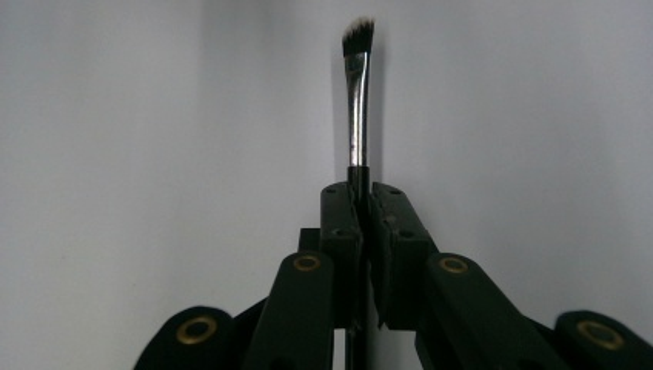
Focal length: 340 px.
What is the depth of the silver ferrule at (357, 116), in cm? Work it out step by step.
Real size ≈ 3.4 cm
Edge pixels: (357, 54), (357, 165)
Size in the image = 165 - 54 = 111 px
Distance from the camera = focal length * real size / size in the image = 340 * 3.4 / 111 = 10.4 cm
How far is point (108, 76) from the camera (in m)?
0.15
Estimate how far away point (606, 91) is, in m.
0.12
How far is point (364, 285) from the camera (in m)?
0.09
